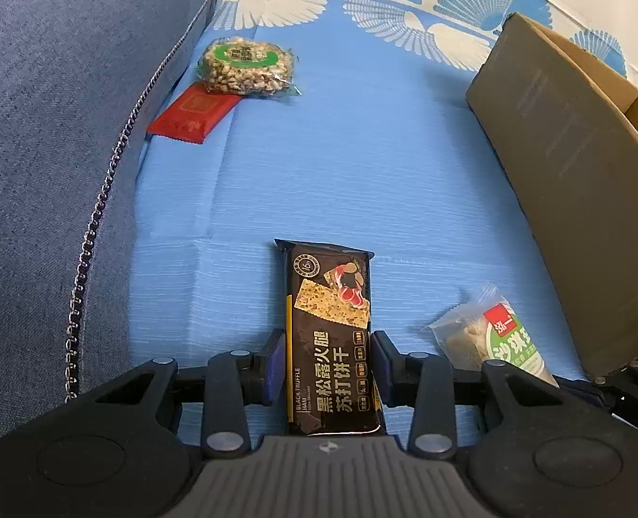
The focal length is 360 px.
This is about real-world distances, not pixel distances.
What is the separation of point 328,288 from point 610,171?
207 millimetres

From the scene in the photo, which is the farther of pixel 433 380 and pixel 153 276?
pixel 153 276

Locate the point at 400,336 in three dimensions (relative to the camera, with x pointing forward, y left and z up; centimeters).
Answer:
(18.8, -4.5, -4.2)

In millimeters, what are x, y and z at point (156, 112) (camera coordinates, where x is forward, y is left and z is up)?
(250, 133, 119)

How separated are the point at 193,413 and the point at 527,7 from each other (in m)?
0.75

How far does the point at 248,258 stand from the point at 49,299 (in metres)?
0.11

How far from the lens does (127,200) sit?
18.5 centimetres

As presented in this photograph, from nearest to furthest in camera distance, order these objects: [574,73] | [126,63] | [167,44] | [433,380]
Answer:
1. [433,380]
2. [126,63]
3. [574,73]
4. [167,44]

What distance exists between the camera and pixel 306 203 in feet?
0.74

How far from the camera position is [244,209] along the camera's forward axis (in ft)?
0.70

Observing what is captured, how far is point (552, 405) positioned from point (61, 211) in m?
0.17

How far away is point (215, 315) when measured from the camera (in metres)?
0.17

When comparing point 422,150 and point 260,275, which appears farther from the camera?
point 422,150

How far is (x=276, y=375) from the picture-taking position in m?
0.11

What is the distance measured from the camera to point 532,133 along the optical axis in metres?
0.26

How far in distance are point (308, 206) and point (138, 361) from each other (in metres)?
0.14

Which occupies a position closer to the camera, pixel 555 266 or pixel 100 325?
pixel 100 325

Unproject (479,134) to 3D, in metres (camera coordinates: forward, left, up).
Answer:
(0.328, -0.168, 0.131)

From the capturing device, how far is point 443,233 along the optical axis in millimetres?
237

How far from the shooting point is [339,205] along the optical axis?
23.2 cm

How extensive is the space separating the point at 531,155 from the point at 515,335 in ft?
0.60

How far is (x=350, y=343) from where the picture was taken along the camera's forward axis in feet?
0.49

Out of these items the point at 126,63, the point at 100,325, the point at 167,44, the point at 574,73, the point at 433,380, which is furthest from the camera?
the point at 167,44
